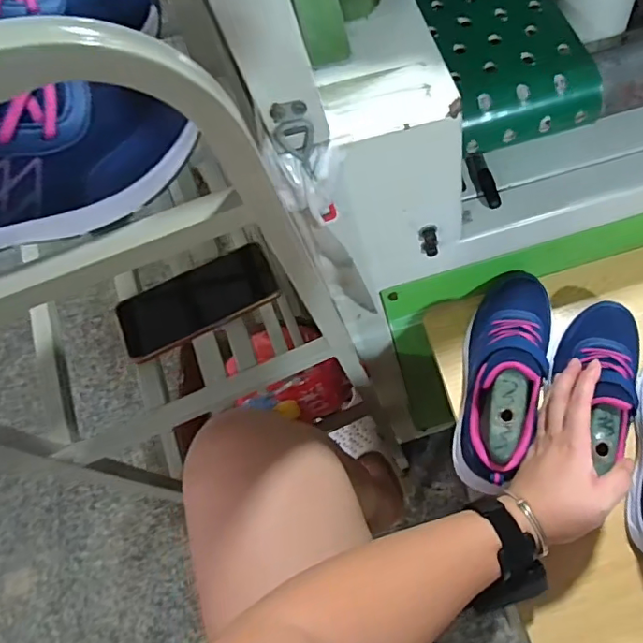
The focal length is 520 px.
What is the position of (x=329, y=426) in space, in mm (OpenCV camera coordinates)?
(25, 171, 872)

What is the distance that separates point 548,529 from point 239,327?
357 mm

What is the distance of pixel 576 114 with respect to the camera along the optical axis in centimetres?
43.9

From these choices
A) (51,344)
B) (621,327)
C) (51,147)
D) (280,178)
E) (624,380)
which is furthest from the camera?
(51,344)

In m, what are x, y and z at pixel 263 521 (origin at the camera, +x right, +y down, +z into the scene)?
(-0.047, 0.189, 0.520)

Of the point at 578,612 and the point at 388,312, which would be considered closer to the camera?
the point at 578,612

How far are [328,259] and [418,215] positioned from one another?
0.092 m

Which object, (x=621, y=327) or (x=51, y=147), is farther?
(x=621, y=327)

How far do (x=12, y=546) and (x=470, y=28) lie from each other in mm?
1577

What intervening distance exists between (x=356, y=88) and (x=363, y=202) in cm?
8.6

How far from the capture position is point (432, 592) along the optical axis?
1.263ft

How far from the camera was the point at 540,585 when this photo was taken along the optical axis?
433mm

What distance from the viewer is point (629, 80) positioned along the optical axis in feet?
1.357

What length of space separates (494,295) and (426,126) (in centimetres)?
26.3

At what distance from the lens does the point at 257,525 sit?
0.518 meters

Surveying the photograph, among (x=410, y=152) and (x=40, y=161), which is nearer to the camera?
(x=40, y=161)

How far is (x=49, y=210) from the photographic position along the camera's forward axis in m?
0.329

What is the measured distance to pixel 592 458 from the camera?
41.7 cm

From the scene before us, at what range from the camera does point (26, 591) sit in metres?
1.444

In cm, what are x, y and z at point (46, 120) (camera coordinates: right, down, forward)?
(-13.7, -10.5, 31.2)

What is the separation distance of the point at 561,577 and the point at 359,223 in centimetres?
39.6

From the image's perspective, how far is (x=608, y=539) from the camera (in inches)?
18.81

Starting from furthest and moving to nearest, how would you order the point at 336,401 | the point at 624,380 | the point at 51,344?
the point at 336,401, the point at 51,344, the point at 624,380
